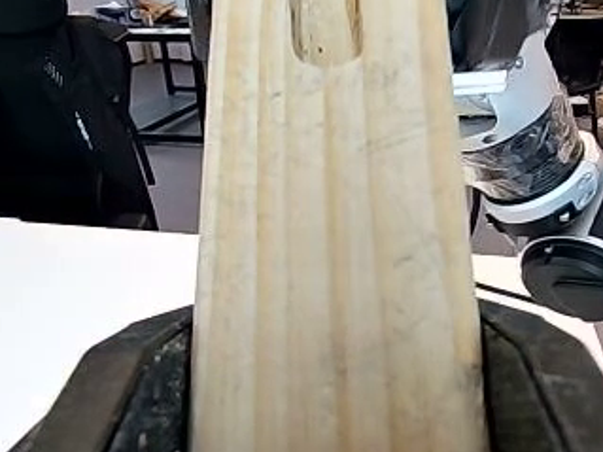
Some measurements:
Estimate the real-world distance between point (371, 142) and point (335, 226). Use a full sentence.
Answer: Measured in 3D, the distance from point (371, 142) to point (335, 226) is 0.015 meters.
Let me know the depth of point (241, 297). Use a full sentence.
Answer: The scene depth at point (241, 297) is 0.080 meters.
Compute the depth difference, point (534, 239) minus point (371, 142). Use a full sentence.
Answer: The front-to-back separation from point (371, 142) back to point (534, 239) is 0.242 meters.
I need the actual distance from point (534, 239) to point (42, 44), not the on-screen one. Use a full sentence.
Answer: distance from point (534, 239) to point (42, 44) is roughly 1.118 meters
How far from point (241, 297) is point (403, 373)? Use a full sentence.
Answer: Measured point to point, point (403, 373) and point (241, 297) are 0.025 meters apart.
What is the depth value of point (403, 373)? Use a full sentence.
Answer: Point (403, 373) lies at roughly 0.073 meters from the camera.
